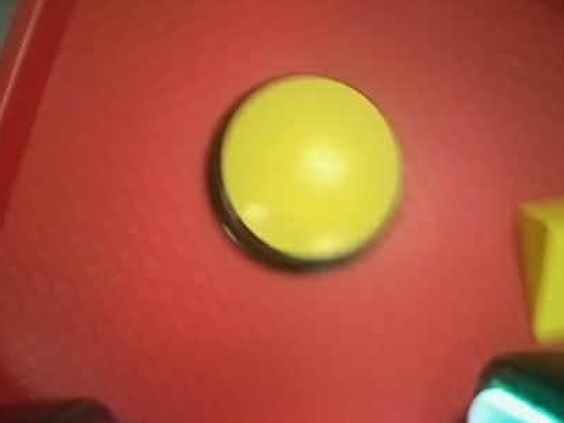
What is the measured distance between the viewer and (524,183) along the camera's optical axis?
0.227 metres

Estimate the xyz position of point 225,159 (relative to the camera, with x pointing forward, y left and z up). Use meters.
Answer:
(0.185, 0.022, 0.020)

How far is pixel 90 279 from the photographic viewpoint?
208mm

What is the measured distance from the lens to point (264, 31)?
0.734 ft

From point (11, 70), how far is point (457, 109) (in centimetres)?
20.4

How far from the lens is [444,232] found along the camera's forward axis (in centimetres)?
22.1

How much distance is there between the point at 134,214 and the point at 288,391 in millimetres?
108

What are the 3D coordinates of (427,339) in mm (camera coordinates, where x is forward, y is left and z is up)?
(216, -71, -62)

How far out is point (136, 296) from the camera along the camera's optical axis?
0.209m

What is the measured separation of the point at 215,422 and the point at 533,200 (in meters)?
0.191

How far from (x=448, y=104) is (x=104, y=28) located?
0.166m

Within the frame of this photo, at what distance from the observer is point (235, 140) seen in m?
0.185

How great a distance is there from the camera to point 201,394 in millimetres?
207

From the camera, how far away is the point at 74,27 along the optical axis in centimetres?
21.7

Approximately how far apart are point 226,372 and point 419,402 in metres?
0.095

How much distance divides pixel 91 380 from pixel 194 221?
8.7 centimetres

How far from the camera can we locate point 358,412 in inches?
8.30

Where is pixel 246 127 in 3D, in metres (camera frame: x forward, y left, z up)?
(0.186, 0.014, 0.033)
